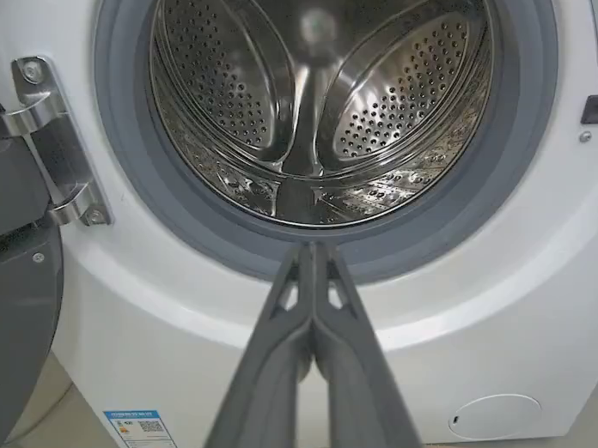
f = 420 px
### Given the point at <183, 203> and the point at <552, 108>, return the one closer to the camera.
The point at <552, 108>

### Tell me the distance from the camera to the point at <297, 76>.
69.2 centimetres

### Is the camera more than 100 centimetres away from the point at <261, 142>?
No

